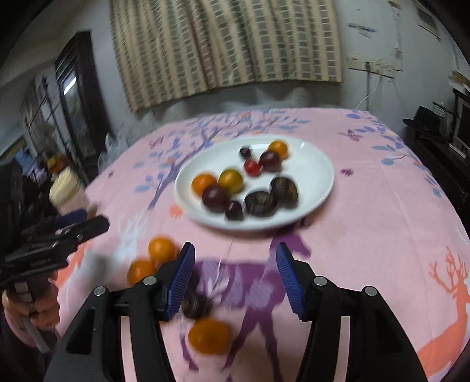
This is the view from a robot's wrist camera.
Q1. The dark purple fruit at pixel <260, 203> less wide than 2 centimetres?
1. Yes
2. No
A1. 2

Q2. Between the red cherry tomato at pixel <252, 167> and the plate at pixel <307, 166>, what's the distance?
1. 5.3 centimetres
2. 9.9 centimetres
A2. 2

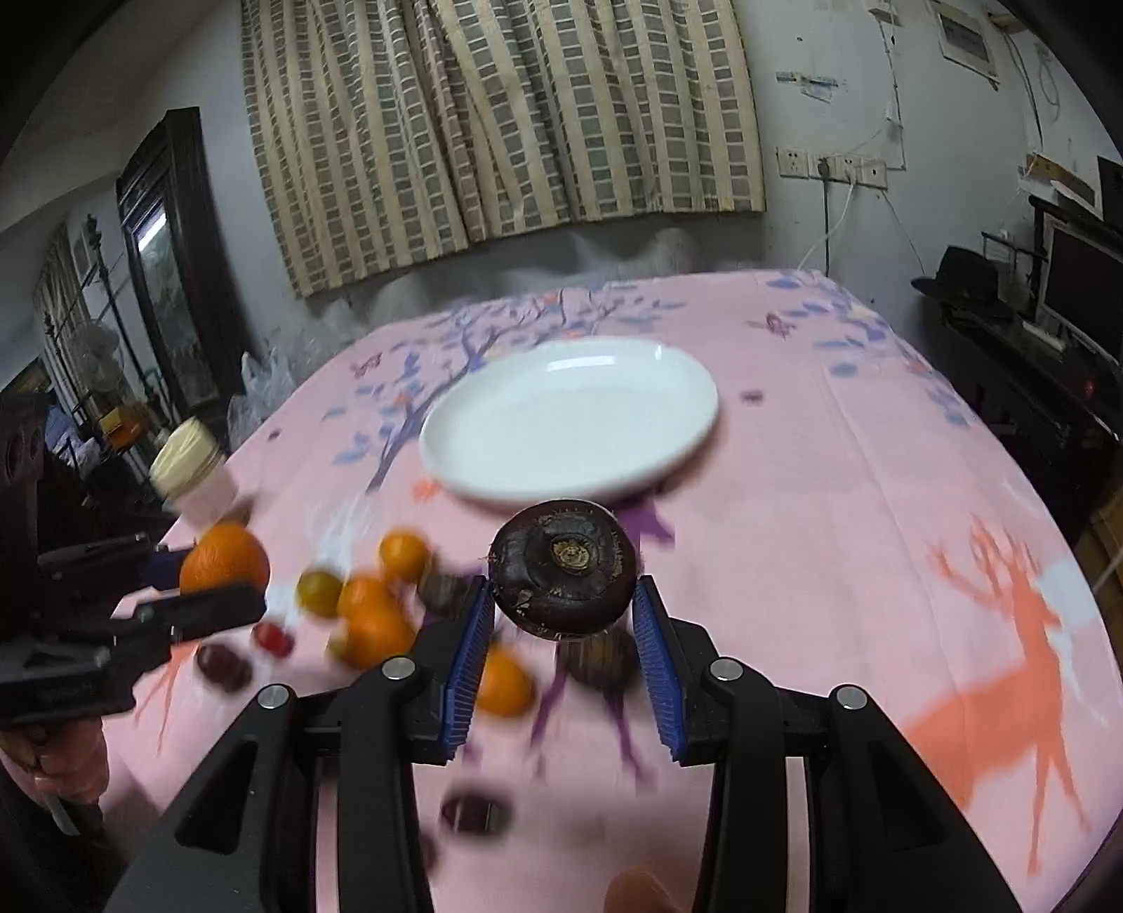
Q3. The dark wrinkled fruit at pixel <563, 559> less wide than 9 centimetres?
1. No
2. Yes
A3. 2

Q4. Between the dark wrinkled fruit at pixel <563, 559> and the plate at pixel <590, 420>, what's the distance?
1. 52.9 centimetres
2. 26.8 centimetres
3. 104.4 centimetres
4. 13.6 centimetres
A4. 2

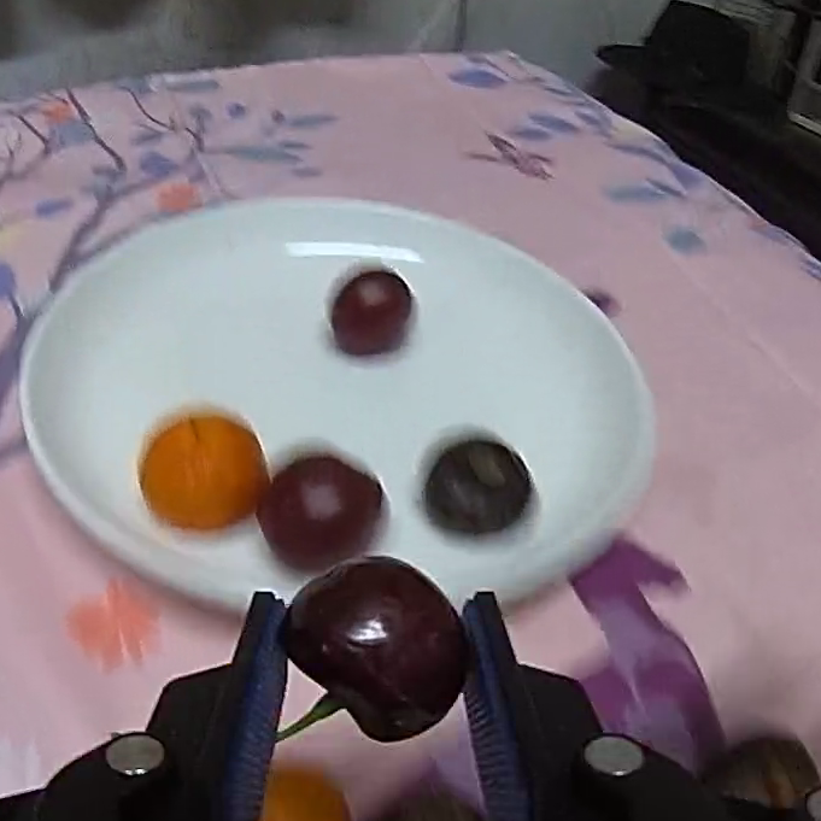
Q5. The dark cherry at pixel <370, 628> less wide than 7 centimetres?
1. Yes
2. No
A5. 1

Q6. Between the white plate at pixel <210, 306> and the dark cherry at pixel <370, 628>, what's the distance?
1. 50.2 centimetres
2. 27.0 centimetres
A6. 2

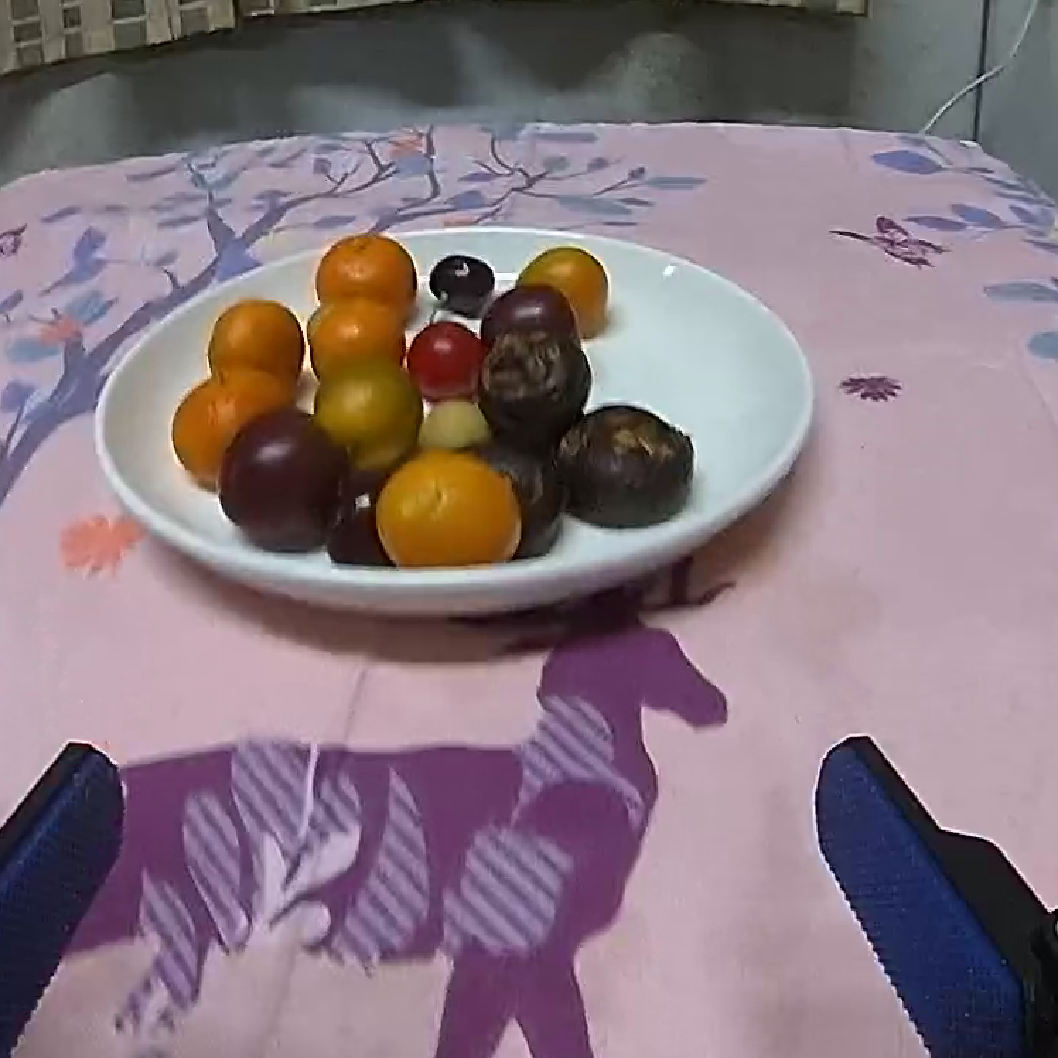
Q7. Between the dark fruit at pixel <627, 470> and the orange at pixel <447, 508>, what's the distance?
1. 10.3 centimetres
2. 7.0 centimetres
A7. 2

